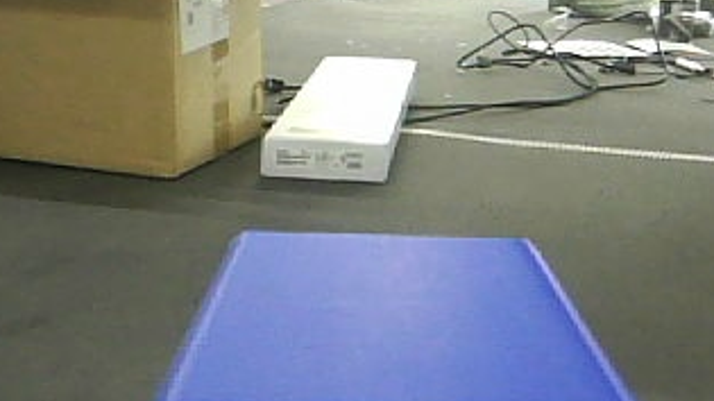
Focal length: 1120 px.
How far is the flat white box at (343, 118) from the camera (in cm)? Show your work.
Actual size ~ 14.7 cm
Opposite edges: (276, 115), (401, 122)
Size in the image = sqrt((401 - 276)**2 + (122 - 115)**2) = 125 px
Depth = focal length * actual size / size in the image = 1120 * 14.7 / 125 = 131.7 cm
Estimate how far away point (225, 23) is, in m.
1.267
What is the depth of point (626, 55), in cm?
222.0
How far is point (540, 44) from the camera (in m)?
2.344
